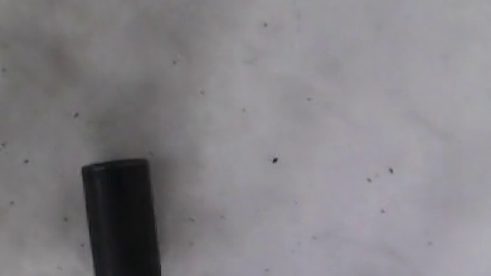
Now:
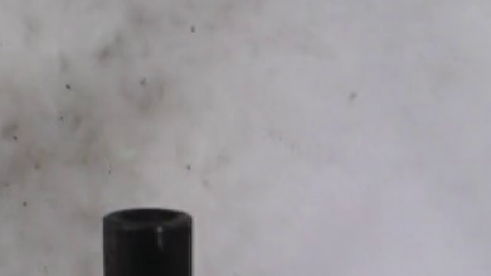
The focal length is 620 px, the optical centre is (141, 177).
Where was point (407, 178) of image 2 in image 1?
out of view
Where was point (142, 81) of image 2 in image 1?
out of view
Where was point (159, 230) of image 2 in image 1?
moved
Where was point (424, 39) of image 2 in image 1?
out of view
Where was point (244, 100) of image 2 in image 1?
out of view
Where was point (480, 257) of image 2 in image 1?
out of view
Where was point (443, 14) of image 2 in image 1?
out of view
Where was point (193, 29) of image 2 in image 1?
out of view
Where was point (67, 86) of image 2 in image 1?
out of view
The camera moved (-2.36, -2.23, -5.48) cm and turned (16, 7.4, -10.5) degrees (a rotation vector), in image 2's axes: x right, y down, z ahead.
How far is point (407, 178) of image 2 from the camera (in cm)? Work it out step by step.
In image 1: out of view, so can't triangulate
Estimated depth: about 24.6 cm
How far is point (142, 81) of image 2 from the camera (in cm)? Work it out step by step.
In image 1: out of view, so can't triangulate
Estimated depth: about 23.5 cm
